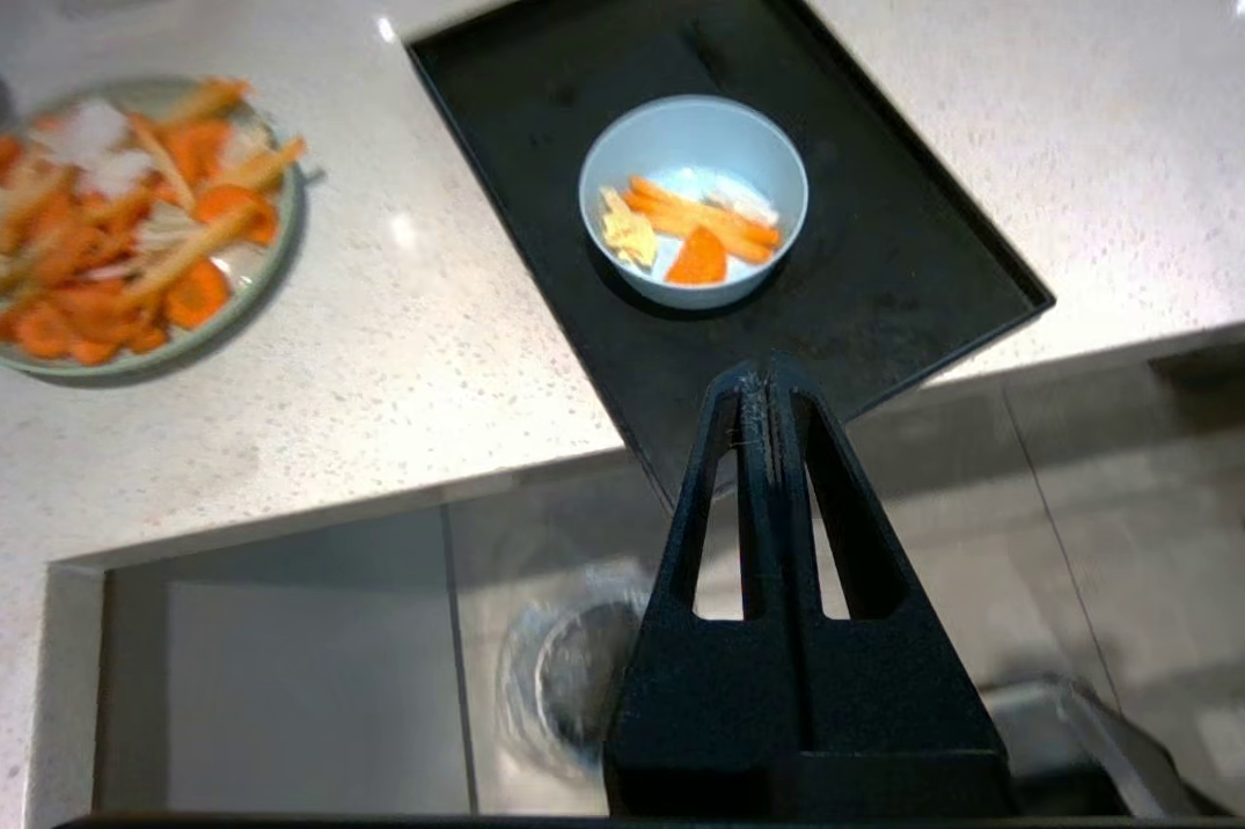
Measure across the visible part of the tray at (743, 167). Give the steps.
Physical span ≈ 24.6 cm
Edges: (538, 284), (879, 91)
Span in the image = √((879 - 538)² + (284 - 91)²) = 392 px
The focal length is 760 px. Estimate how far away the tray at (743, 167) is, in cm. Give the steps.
Depth = focal length · physical span / span in the image = 760 · 24.6 / 392 = 47.7 cm
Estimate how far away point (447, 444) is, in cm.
40.9
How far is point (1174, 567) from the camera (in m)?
1.195
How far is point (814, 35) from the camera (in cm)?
49.0
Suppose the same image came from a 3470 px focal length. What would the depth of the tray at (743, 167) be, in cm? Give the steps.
Depth = focal length · physical span / span in the image = 3470 · 24.6 / 392 = 217.8 cm
